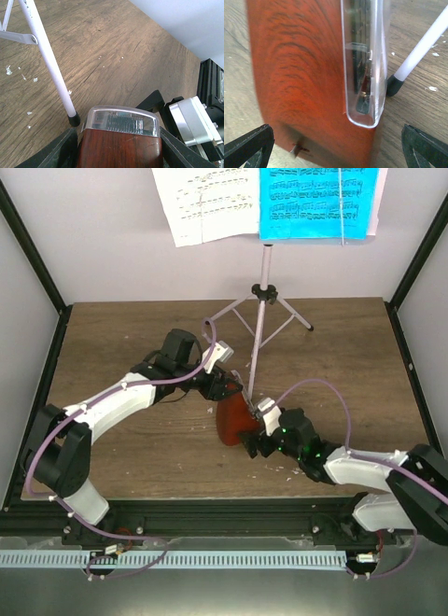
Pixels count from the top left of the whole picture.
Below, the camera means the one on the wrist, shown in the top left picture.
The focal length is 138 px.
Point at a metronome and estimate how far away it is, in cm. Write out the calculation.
Position in the image: (120, 134)
Edge pixels: (82, 137), (160, 137)
Size in pixels = 160 − 82 = 78 px
True size ≈ 4.3 cm
Depth = focal length × true size / size in pixels = 138 × 4.3 / 78 = 7.6 cm
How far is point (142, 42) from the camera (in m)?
0.45
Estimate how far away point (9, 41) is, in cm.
26.8
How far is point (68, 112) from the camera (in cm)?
21.9
